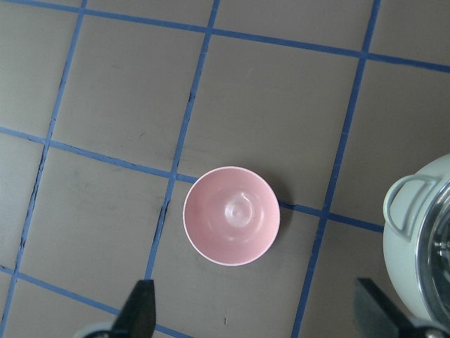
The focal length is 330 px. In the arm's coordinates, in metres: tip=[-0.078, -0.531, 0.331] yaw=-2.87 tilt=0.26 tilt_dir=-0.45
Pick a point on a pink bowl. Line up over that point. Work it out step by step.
Pink bowl: pixel (232, 209)
Spot straight below the gripper: (278, 226)
Offset right in the picture ≈ -0.070 m
Offset up in the picture ≈ 0.021 m
Picture right, in the arm's axes = (cos(yaw), sin(yaw)) = (cos(-2.87), sin(-2.87)) = (-0.963, -0.268)
Picture up, in the arm's axes = (-sin(yaw), cos(yaw)) = (0.268, -0.963)
Move = offset right * picture right + offset up * picture up = -0.070 * (-0.963, -0.268) + 0.021 * (0.268, -0.963) = (0.073, -0.001) m
Target = tip + move = (-0.078, -0.531) + (0.073, -0.001) = (-0.005, -0.532) m
Distance to move = sqrt(0.073^2 + (-0.001)^2) = 0.073 m
Lined up before the move (within 0.02 m)? 0.073 >= 0.02, so no
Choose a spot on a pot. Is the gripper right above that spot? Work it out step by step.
Pot: pixel (416, 205)
Spot straight below the gripper: (278, 226)
Offset right in the picture ≈ 0.149 m
Offset up in the picture ≈ 0.029 m
Picture right, in the arm's axes = (cos(yaw), sin(yaw)) = (cos(-2.87), sin(-2.87)) = (-0.963, -0.268)
Picture up, in the arm's axes = (-sin(yaw), cos(yaw)) = (0.268, -0.963)
Move = offset right * picture right + offset up * picture up = 0.149 * (-0.963, -0.268) + 0.029 * (0.268, -0.963) = (-0.136, -0.068) m
Target = tip + move = (-0.078, -0.531) + (-0.136, -0.068) = (-0.214, -0.599) m
Distance to move = sqrt((-0.136)^2 + (-0.068)^2) = 0.152 m
Lined up (within 0.02 m)? 0.152 >= 0.02, so no
